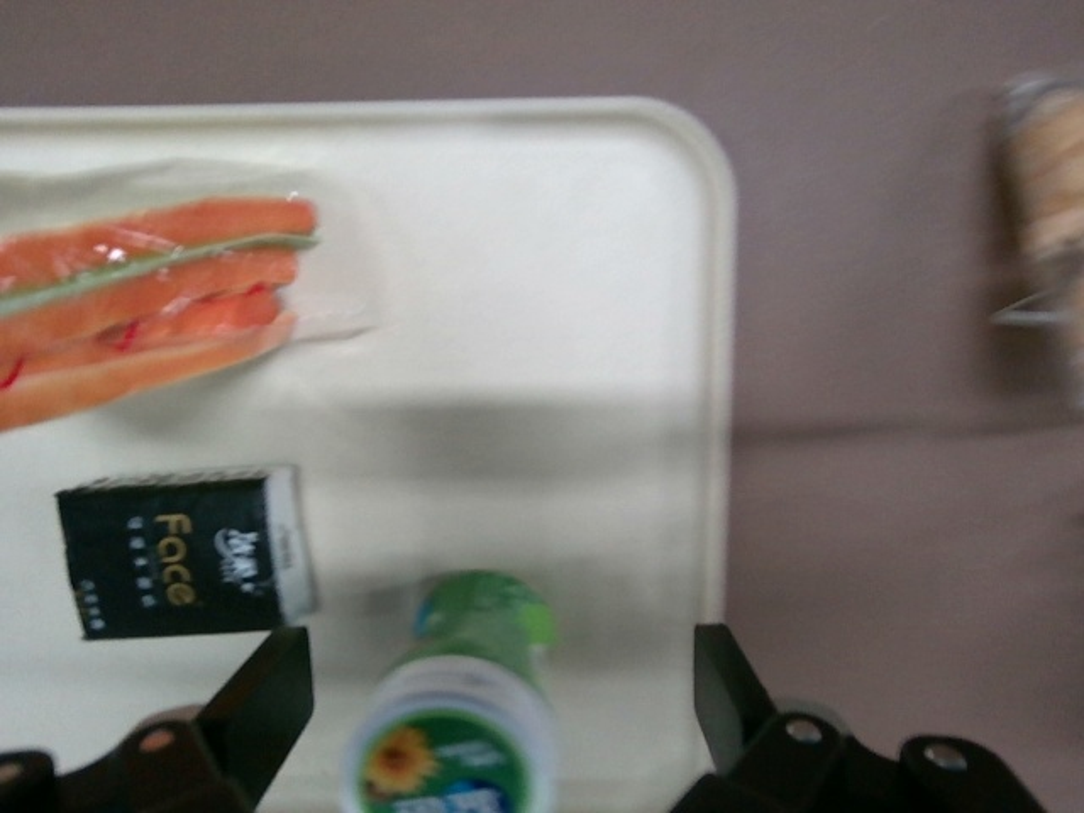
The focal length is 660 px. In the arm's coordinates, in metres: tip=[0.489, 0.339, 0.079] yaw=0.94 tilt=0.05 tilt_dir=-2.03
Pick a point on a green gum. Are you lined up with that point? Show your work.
Green gum: at (459, 720)
Going straight down, the gripper lands at: (534, 522)
Error right in the image ≈ -0.012 m
Error up in the image ≈ -0.024 m
Image right, in the arm's axes = (cos(yaw), sin(yaw)) = (cos(0.94), sin(0.94)) = (0.590, 0.808)
Image up, in the arm's axes = (-sin(yaw), cos(yaw)) = (-0.808, 0.590)
Move = error right × image right + error up × image up = -0.012 × (0.590, 0.808) + (-0.024) × (-0.808, 0.590) = (0.012, -0.024) m
New position = tip + move = (0.489, 0.339) + (0.012, -0.024) = (0.501, 0.315) m
Length of the move = √(0.012² + (-0.024)²) = 0.027 m
Lined up (within 0.02 m)? 0.027 ≥ 0.02, so no
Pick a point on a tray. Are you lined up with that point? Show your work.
Tray: at (510, 254)
Going straight down, the gripper lands at: (534, 522)
Error right in the image ≈ -0.006 m
Error up in the image ≈ 0.096 m
Image right, in the arm's axes = (cos(yaw), sin(yaw)) = (cos(0.94), sin(0.94)) = (0.590, 0.808)
Image up, in the arm's axes = (-sin(yaw), cos(yaw)) = (-0.808, 0.590)
Move = error right × image right + error up × image up = -0.006 × (0.590, 0.808) + 0.096 × (-0.808, 0.590) = (-0.081, 0.052) m
New position = tip + move = (0.489, 0.339) + (-0.081, 0.052) = (0.408, 0.391) m
Length of the move = √((-0.081)² + 0.052²) = 0.096 m
Lined up (within 0.02 m)? 0.096 ≥ 0.02, so no
